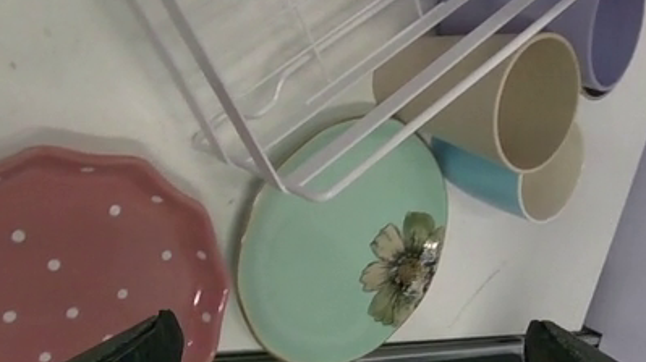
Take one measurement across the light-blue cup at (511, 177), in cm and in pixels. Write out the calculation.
True size ≈ 10.0 cm
Edges: (454, 184), (580, 170)
Size in the image = sqrt((580 - 454)^2 + (184 - 170)^2) = 127 px
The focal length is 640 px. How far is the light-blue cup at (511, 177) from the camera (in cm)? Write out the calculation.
Depth = focal length * true size / size in the image = 640 * 10.0 / 127 = 50.4 cm
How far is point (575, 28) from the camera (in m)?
0.395
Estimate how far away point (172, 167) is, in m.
0.387
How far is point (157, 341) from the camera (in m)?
0.135
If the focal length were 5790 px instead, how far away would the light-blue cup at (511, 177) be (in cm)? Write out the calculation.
Depth = focal length * true size / size in the image = 5790 * 10.0 / 127 = 455.9 cm
